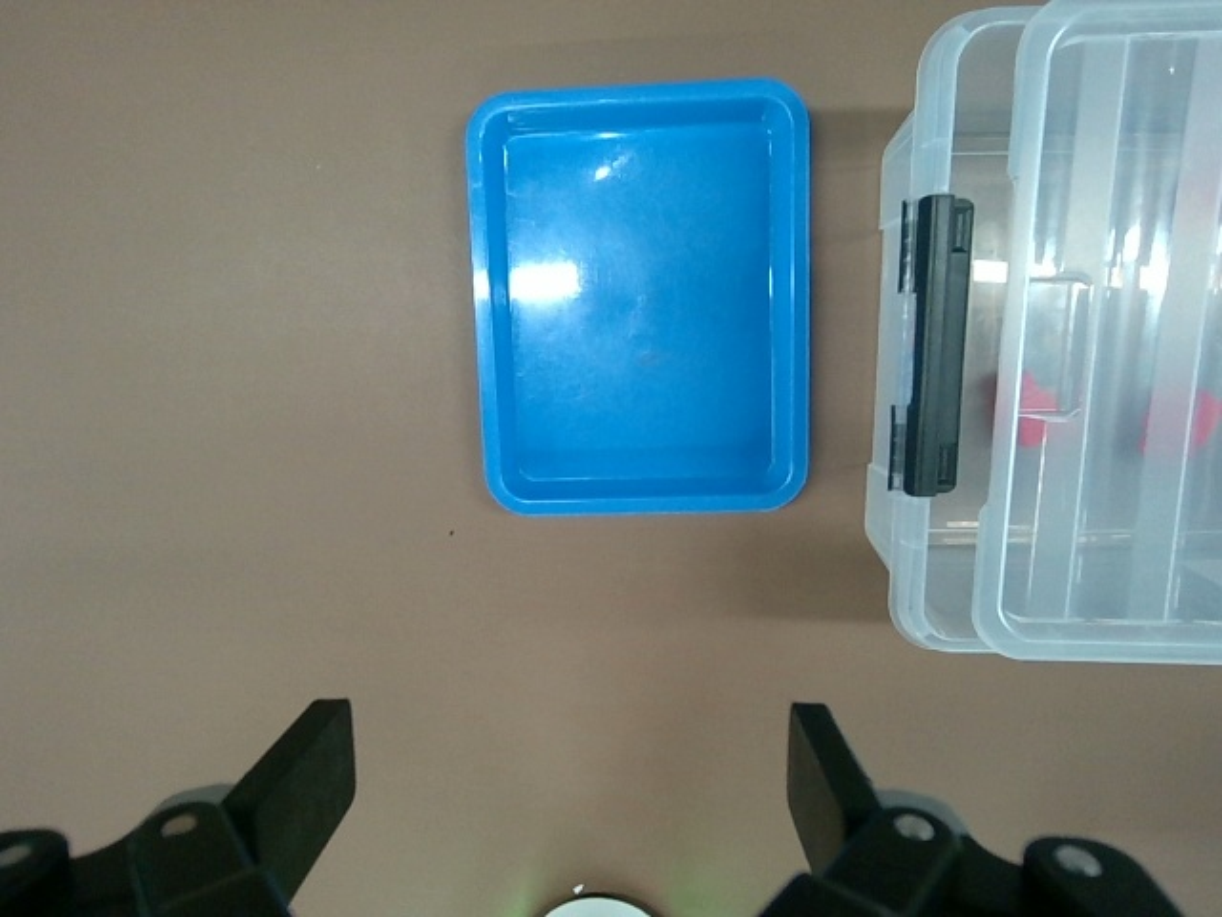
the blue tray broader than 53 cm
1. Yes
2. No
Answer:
2.
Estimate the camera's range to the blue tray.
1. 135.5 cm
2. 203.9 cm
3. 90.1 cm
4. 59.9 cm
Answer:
4.
